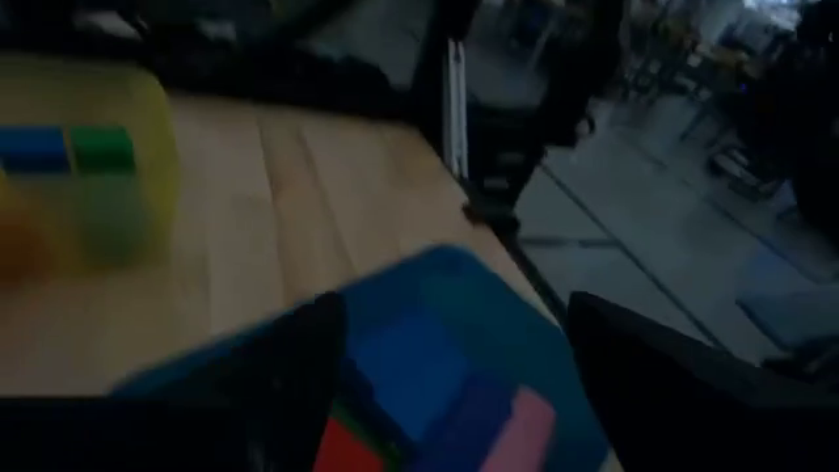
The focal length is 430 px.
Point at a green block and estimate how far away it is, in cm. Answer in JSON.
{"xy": [101, 148], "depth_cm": 22.1}
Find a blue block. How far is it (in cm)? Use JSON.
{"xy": [32, 148], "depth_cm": 20.6}
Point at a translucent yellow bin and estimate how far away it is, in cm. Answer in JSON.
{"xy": [79, 171], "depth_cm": 21.6}
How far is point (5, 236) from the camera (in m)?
0.206
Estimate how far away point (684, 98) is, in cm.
249.9
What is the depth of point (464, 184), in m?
0.444
